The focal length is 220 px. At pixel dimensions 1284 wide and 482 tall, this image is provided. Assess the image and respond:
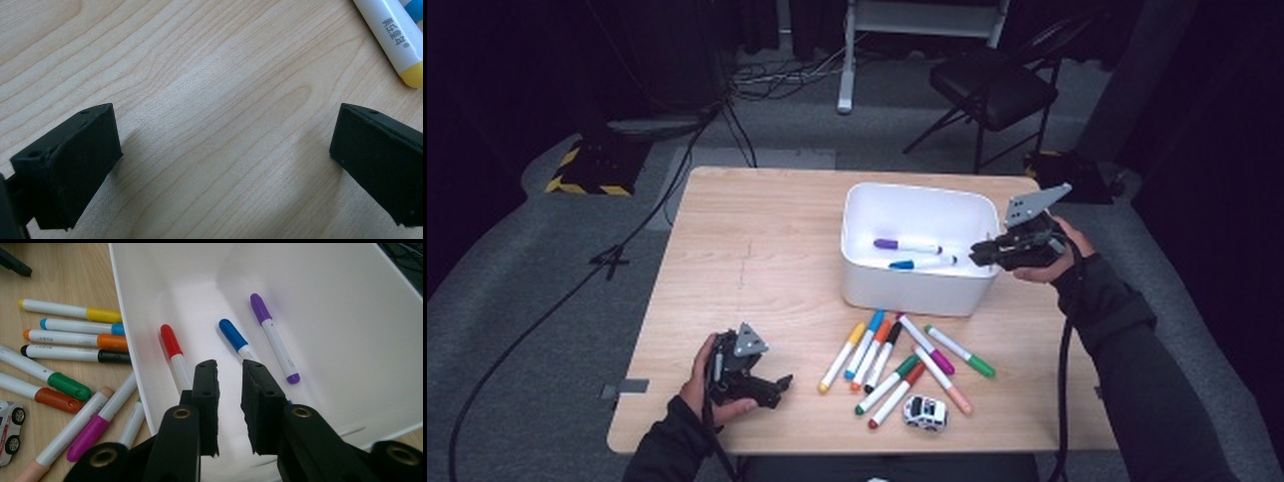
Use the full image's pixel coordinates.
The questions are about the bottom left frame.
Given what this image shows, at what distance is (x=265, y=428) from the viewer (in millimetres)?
76

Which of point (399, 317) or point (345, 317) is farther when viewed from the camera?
point (345, 317)

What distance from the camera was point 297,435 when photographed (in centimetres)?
6.1

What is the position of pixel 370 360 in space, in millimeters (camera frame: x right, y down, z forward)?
(137, -1, 185)

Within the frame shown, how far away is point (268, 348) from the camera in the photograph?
281 millimetres

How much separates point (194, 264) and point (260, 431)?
0.26 m

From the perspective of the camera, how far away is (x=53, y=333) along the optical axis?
25.4 cm

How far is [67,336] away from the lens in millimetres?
255

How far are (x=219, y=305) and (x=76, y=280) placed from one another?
208 mm

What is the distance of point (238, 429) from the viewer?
23.9cm

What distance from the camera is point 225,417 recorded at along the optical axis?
24.3cm

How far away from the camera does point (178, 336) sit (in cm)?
27.9

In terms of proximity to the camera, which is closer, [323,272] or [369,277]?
[369,277]

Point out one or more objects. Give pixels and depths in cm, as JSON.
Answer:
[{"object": "red-capped marker", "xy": [172, 349], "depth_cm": 25.5}]

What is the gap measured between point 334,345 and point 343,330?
19 mm

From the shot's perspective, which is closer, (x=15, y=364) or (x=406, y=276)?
(x=15, y=364)

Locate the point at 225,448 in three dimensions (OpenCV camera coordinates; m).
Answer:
(0.016, 0.092, 0.230)

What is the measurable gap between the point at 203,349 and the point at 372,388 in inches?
6.99
